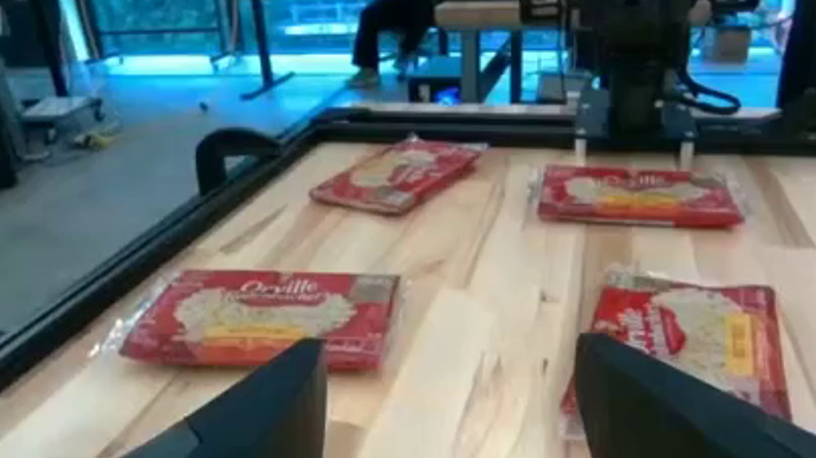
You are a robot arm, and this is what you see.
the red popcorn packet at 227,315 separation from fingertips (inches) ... 13.2
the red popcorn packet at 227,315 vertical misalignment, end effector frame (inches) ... 5.1 down
